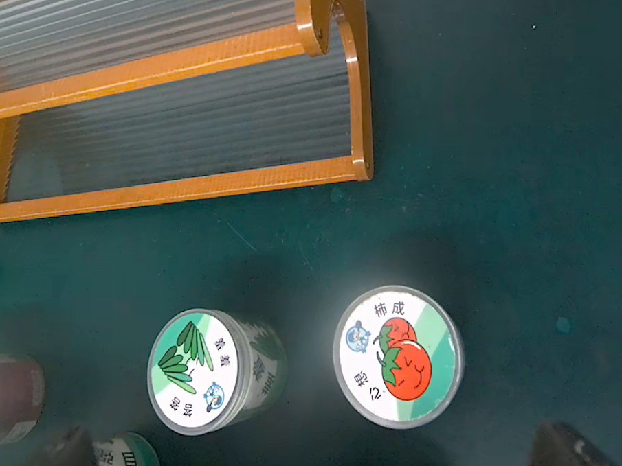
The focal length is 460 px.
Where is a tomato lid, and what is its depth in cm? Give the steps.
Location: (396, 346)
Edges: (337, 328), (458, 385)
Apparent size = sqrt((458 - 337)**2 + (385 - 328)**2) = 134 px
Physical size ~ 8.4 cm
Depth = focal length * physical size / apparent size = 460 * 8.4 / 134 = 28.8 cm
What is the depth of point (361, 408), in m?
0.304
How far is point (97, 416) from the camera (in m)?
0.464
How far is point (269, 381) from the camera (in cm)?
38.1
